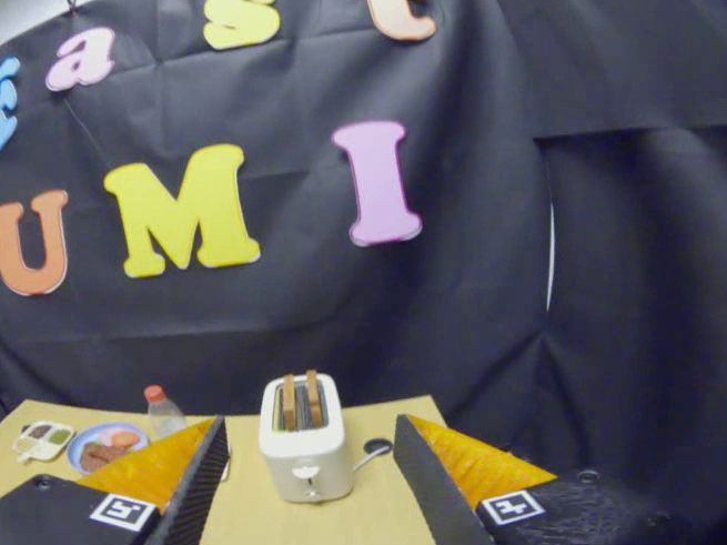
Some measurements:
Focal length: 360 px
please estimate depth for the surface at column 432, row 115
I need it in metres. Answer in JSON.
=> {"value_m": 0.735}
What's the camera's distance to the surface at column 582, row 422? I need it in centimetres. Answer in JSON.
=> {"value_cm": 66.9}
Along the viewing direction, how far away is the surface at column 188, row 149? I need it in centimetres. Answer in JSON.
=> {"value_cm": 68.4}
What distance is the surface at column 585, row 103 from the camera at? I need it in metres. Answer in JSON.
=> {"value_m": 0.561}
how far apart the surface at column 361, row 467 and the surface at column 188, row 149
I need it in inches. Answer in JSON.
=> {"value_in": 32.4}
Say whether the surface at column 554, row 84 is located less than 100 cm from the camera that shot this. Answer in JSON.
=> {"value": true}
